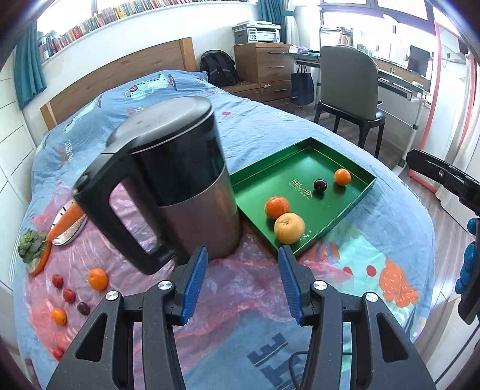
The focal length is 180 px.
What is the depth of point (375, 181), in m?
0.37
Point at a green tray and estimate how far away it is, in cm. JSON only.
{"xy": [287, 174], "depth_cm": 42.3}
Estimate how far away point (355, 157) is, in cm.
43.0
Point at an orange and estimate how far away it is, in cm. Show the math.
Position in the image: (277, 206)
Opposite edges: (265, 212), (287, 200)
Size in pixels = √((287 − 265)² + (212 − 200)²) = 25 px
Real size ≈ 4.5 cm
Distance from the camera = focal length × real size ÷ size in pixels = 180 × 4.5 ÷ 25 = 32.4 cm
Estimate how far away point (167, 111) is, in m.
0.17
